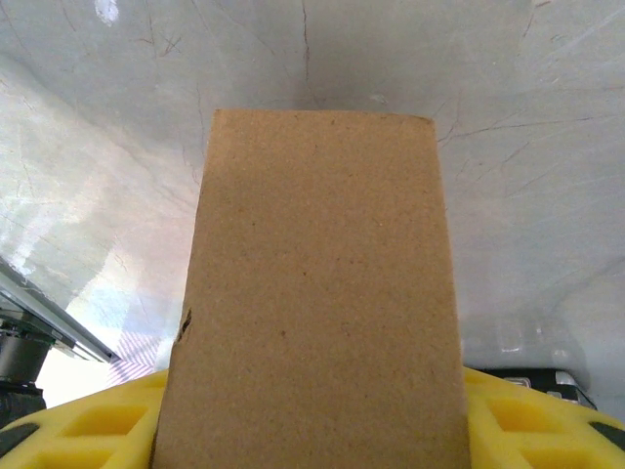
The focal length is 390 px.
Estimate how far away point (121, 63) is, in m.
0.11
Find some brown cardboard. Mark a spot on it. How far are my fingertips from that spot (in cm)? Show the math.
Where the fingertips would meet: at (310, 380), depth ≈ 9.3 cm
Brown cardboard: at (317, 293), depth ≈ 6.4 cm
Ahead = object depth - fingertip depth = 6.4 - 9.3 = -2.9 cm
Right of the fingertips ≈ 0.1 cm
Down from the fingertips ≈ -2.6 cm
Distance = √(ahead² + right² + down²) = √((-2.9)² + 0.1² + (-2.6)²) = 3.9 cm
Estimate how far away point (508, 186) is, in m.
0.15
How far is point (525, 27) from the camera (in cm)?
9.2
